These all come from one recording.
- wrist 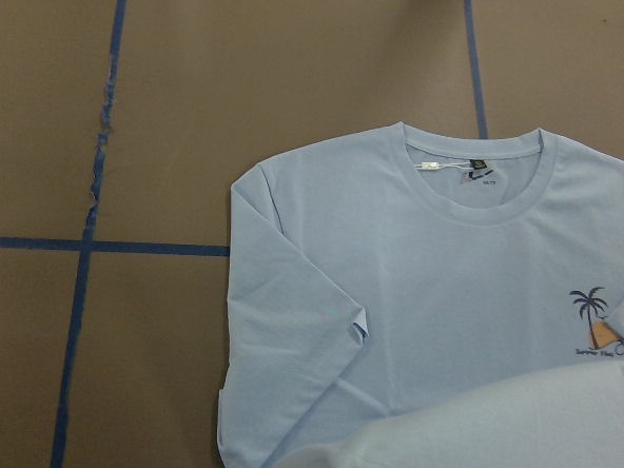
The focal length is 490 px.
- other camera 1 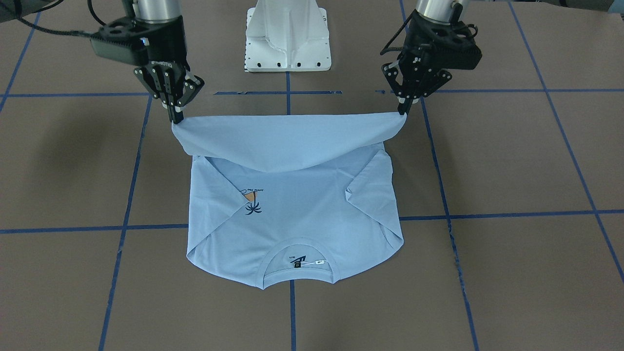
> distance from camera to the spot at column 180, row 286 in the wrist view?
I'd estimate 44.8cm.
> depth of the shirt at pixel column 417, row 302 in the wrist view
It's about 47.1cm away.
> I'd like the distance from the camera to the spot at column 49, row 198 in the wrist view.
Around 45.6cm.
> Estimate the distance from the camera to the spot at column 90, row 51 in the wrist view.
That's 50.9cm.
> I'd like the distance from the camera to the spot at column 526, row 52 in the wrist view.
It's 59.0cm away.
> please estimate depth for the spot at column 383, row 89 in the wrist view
Maybe 54.5cm.
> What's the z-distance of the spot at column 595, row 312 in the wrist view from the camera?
The camera is 49.6cm from the spot at column 595, row 312 in the wrist view.
